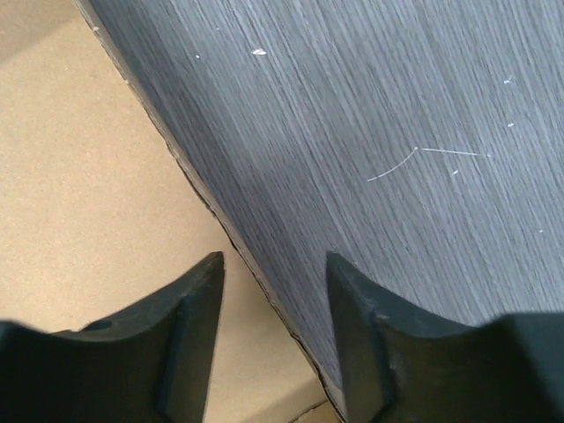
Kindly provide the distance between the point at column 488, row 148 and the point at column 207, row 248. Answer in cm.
14.7
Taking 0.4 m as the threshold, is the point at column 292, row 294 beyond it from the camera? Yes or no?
No.
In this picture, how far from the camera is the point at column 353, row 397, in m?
0.092
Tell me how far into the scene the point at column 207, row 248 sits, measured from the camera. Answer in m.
0.172
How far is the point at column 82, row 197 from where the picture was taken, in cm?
16.5
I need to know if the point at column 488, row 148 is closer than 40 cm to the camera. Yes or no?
Yes.
